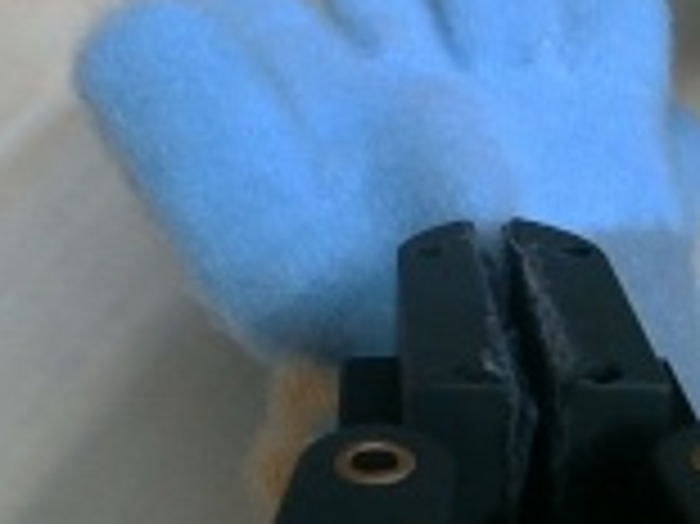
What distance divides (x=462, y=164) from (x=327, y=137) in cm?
1.6

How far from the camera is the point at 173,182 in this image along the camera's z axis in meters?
0.10

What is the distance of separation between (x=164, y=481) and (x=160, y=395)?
0.01 m

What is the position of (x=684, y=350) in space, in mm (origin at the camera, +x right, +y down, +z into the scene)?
(39, 10, 113)

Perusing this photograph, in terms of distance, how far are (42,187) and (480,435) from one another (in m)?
0.11

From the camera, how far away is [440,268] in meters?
0.10

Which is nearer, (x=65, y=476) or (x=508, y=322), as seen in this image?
(x=508, y=322)

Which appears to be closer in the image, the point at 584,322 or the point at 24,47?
the point at 584,322

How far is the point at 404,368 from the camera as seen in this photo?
8.1cm

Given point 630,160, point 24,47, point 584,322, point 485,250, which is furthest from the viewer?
point 24,47

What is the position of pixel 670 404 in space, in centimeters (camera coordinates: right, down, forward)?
(2.6, 1.1, 7.7)

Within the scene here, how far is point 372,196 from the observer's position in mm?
111

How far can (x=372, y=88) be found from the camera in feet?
0.41

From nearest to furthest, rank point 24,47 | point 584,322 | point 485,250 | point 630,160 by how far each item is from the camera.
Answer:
point 584,322
point 485,250
point 630,160
point 24,47

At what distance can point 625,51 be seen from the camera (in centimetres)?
14.1

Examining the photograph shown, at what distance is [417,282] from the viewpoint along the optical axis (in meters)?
0.09

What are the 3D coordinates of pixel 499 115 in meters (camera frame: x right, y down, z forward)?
(0.020, -0.019, 0.127)

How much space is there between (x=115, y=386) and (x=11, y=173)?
41 millimetres

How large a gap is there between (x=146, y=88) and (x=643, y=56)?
0.08m

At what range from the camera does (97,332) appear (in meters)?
0.16

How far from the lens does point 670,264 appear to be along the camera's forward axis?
0.12m
